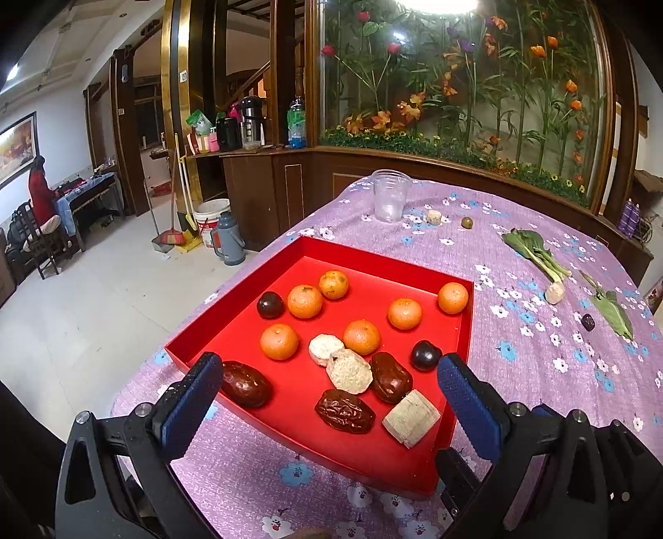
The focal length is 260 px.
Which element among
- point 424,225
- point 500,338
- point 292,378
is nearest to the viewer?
point 292,378

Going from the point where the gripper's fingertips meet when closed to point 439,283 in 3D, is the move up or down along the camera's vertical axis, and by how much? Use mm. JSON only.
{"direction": "up", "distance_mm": 29}

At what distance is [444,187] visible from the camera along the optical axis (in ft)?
2.156

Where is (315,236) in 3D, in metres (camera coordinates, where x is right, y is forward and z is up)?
(-0.025, 0.400, 0.068)

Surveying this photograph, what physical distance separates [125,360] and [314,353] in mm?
1430

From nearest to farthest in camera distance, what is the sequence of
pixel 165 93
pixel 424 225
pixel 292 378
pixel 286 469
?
pixel 286 469
pixel 292 378
pixel 424 225
pixel 165 93

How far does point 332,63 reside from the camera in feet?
3.568

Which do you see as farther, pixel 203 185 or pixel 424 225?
pixel 203 185

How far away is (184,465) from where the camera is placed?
129 millimetres

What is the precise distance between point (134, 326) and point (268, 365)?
1.546 metres

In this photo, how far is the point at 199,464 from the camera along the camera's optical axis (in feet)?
0.434

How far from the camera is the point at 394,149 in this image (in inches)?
49.46

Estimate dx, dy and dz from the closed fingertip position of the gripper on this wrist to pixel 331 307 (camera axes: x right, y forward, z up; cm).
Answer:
(0.1, 14.9, 0.4)

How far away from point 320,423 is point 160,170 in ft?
15.464

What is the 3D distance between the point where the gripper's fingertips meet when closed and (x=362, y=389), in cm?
7.7

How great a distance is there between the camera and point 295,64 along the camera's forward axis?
48.45 inches

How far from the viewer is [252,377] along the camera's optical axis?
0.177 m

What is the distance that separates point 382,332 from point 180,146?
6.867 ft

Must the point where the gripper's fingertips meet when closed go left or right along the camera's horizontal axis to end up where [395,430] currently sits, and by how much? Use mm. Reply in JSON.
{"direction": "right", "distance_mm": 44}

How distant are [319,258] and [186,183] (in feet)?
6.343

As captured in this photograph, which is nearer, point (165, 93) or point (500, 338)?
point (500, 338)

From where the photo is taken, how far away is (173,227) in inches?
76.56

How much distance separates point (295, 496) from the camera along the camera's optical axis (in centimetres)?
12.3

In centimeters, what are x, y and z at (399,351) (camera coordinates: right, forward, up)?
(6.5, 22.9, -6.8)

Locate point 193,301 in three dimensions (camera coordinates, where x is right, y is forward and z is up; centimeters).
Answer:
(-85.1, 141.1, -13.8)

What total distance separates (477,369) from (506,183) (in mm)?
1299

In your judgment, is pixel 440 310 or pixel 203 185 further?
pixel 203 185
